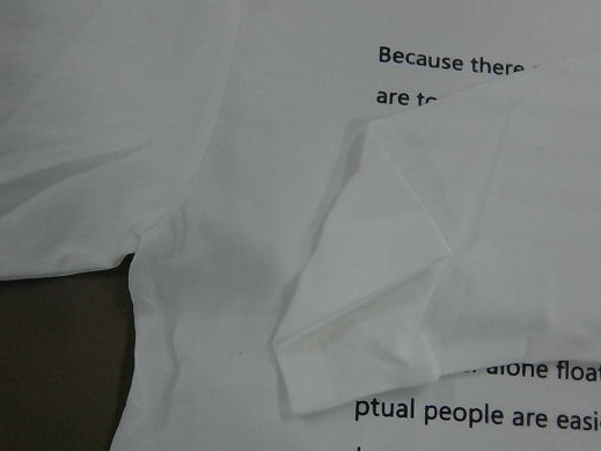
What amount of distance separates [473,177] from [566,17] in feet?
0.362

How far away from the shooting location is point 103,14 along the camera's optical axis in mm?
273

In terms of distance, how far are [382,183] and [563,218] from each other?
9.6 cm

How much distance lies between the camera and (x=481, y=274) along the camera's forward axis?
265mm

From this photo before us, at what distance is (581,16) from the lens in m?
0.302

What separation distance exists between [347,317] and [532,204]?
4.41 inches

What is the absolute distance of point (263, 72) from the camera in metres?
0.276

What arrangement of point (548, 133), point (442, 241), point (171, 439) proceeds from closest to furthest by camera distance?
point (171, 439)
point (442, 241)
point (548, 133)

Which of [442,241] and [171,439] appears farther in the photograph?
[442,241]

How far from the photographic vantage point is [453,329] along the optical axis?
0.839 ft

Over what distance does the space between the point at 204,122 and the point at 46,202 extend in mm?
85

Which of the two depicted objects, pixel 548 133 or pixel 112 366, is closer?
pixel 112 366

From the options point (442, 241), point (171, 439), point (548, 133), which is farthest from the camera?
point (548, 133)

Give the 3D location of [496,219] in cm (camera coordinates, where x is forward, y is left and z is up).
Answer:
(27.3, -9.8, 0.3)

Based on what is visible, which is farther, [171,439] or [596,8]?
[596,8]

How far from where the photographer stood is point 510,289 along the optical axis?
0.869ft

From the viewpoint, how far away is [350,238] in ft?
0.842

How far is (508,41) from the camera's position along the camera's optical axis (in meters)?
0.294

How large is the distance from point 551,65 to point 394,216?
126mm

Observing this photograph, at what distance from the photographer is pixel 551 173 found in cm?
28.1

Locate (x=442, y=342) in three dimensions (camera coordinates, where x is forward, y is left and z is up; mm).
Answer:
(254, -67, -55)

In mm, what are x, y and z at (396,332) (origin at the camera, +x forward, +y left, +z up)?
(252, -45, -50)

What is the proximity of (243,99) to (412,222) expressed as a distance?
0.104 m
